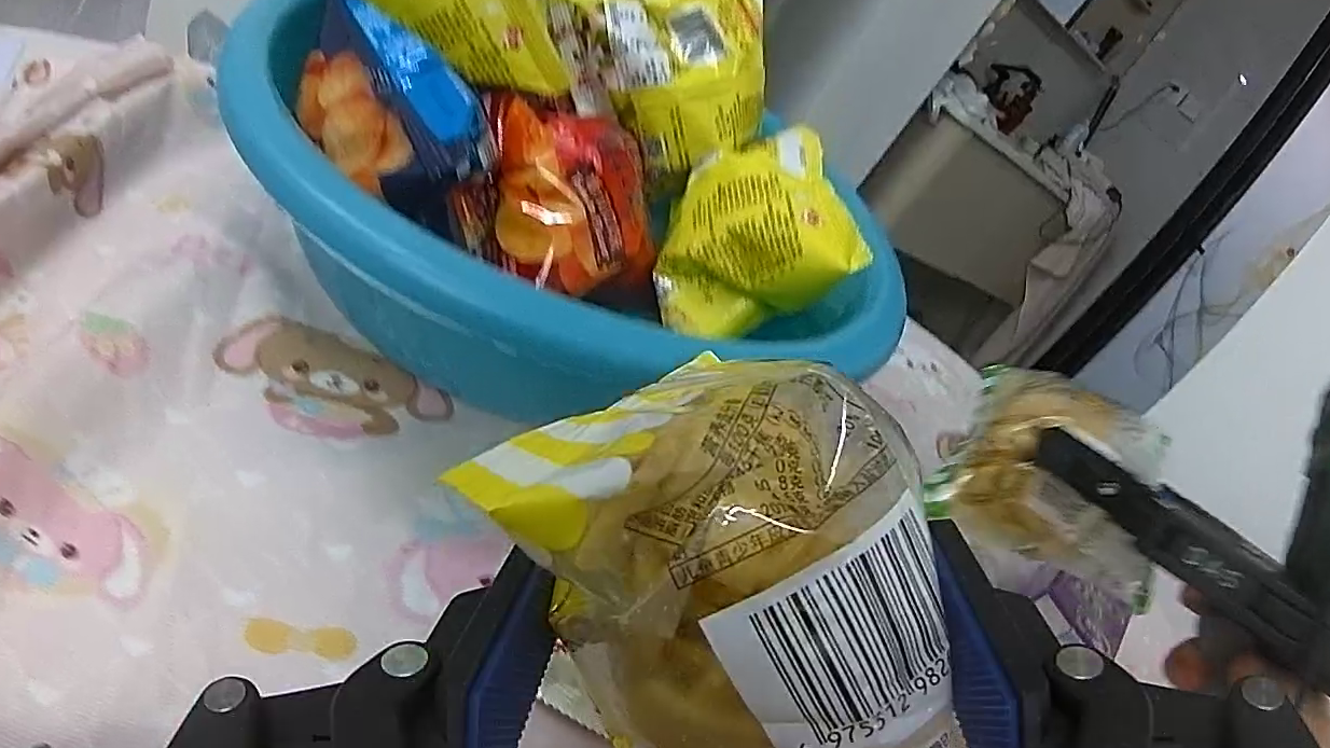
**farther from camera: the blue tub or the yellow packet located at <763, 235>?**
yellow packet

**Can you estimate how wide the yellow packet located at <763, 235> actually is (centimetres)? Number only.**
9.8

